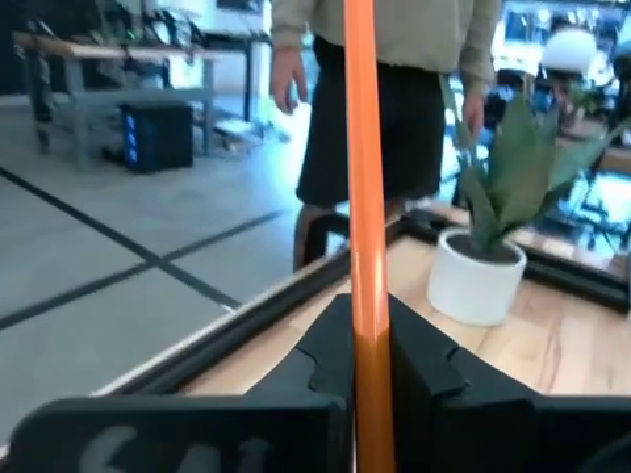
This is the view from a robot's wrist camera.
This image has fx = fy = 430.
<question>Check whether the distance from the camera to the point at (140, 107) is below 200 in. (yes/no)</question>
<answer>yes</answer>
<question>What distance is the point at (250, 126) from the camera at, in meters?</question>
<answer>I'd estimate 4.284 m.</answer>
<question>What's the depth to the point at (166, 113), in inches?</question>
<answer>About 120.4 in from the camera.</answer>
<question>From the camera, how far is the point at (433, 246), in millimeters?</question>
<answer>Around 630 mm.</answer>
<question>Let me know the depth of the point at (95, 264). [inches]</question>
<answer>The camera is 78.9 in from the point at (95, 264).</answer>
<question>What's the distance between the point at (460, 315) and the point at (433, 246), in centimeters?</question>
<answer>They're about 19.4 cm apart.</answer>
